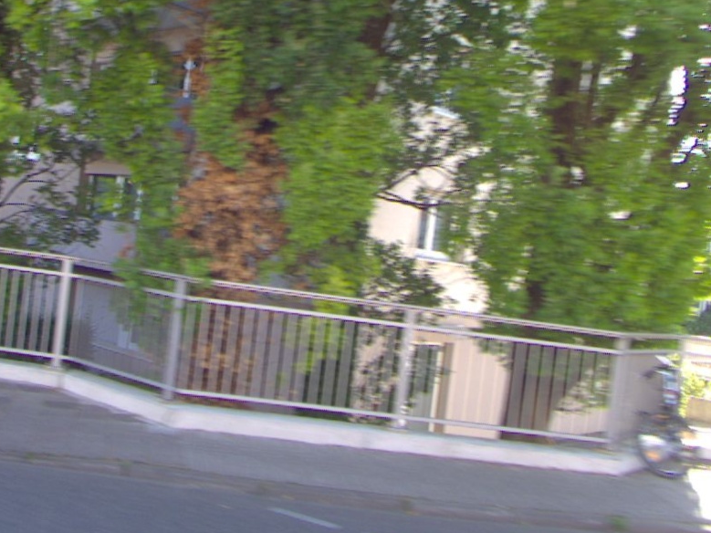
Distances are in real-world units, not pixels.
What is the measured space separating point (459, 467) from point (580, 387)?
9.23ft

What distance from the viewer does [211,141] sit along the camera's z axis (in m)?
8.40

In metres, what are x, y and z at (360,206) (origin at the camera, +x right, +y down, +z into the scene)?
(0.02, -0.55, 8.78)

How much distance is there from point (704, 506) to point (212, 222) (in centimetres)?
514

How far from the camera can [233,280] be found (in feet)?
28.5

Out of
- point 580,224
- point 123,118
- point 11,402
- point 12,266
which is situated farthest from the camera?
point 12,266

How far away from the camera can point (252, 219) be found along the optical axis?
884cm

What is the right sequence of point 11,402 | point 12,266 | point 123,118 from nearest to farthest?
point 11,402, point 123,118, point 12,266

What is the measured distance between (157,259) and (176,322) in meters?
0.99

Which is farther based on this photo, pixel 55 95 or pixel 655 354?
pixel 655 354

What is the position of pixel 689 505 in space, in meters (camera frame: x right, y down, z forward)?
(2.90, 2.02, 8.24)

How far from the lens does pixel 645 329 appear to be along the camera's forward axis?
10073 millimetres

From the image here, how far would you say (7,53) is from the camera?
36.3 feet

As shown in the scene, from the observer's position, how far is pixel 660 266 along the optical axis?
9.46 m

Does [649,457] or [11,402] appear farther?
[649,457]

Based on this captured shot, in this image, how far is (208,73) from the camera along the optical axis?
8.30 meters

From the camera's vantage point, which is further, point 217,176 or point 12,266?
point 12,266

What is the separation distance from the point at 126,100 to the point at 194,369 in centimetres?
279

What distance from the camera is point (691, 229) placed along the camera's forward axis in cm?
963

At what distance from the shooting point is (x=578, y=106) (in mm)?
9308

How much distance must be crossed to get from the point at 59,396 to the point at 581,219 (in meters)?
5.39

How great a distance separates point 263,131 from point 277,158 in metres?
0.95

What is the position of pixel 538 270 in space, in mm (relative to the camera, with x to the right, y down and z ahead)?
(1808, 42, 9299)
